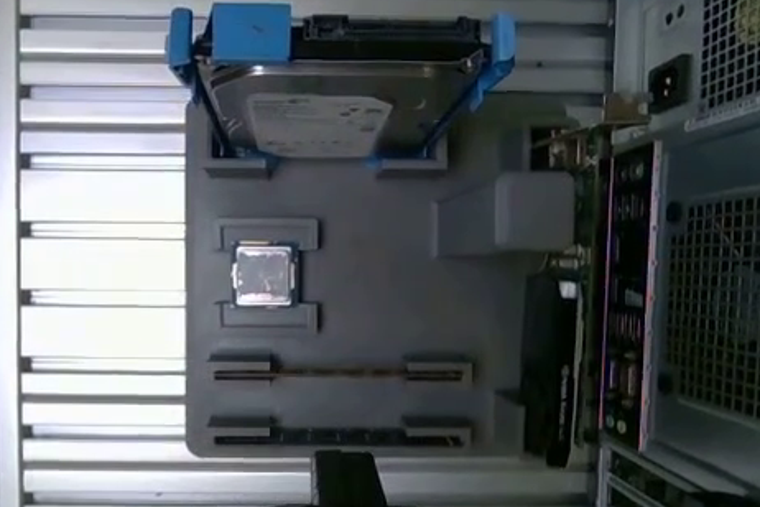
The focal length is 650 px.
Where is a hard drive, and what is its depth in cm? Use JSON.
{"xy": [338, 97], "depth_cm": 24.9}
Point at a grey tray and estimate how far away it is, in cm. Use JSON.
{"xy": [362, 272], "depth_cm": 37.0}
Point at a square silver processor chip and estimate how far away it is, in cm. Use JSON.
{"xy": [265, 272], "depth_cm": 35.9}
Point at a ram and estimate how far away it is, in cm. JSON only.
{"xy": [338, 371], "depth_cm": 37.2}
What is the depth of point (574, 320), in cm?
30.0
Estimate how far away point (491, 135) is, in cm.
37.1
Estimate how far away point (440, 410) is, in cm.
37.3
